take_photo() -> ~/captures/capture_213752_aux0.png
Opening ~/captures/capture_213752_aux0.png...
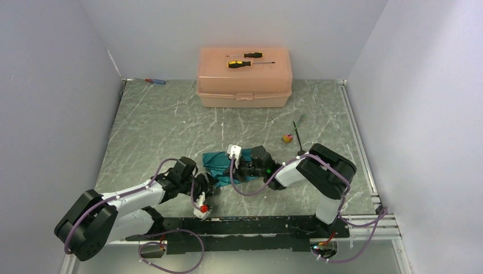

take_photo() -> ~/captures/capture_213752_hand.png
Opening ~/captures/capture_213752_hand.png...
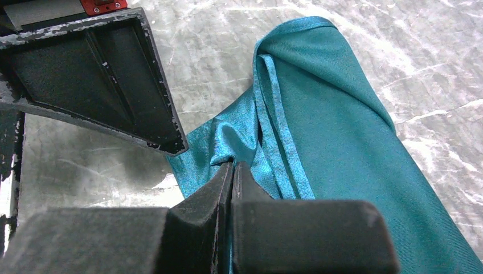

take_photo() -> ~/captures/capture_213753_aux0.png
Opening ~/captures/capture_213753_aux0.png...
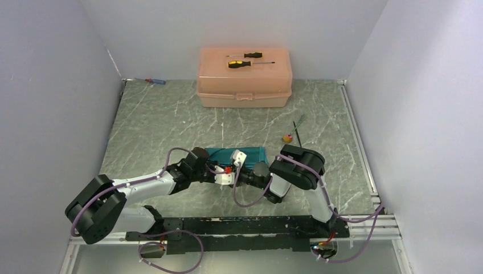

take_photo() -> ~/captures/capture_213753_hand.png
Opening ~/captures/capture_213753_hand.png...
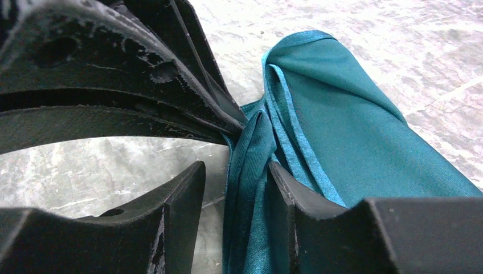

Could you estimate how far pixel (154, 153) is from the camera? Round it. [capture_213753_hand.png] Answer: 18 cm
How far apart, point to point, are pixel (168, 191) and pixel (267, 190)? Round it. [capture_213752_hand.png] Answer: 7 cm
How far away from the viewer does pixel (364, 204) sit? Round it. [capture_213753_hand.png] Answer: 3 cm
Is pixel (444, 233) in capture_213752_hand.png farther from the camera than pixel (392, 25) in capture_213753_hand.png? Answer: No
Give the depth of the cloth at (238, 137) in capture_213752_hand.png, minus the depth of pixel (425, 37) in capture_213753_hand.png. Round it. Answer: -5 cm
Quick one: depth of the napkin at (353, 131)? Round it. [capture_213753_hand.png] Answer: 16 cm
